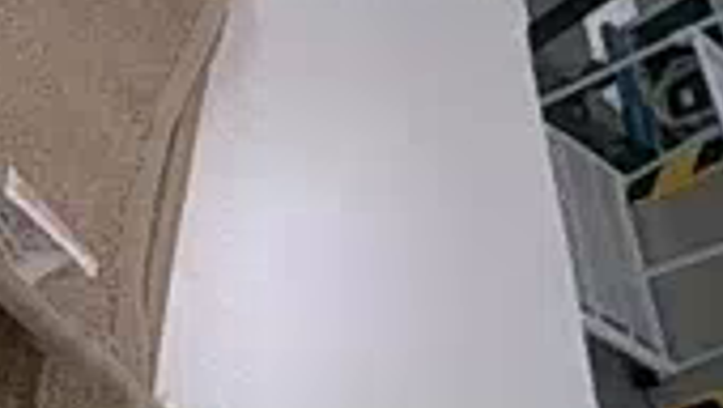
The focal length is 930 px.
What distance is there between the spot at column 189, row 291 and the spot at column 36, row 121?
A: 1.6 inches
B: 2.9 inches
B: 2.9 inches
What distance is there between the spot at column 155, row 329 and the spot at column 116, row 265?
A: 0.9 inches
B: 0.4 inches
A: 0.9 inches
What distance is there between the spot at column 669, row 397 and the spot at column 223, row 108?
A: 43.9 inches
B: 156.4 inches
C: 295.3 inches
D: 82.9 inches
D: 82.9 inches
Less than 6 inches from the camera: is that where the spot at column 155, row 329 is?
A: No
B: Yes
A: No
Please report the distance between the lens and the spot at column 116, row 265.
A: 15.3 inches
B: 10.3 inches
B: 10.3 inches
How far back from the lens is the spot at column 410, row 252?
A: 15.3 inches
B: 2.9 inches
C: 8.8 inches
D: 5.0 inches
A: 15.3 inches
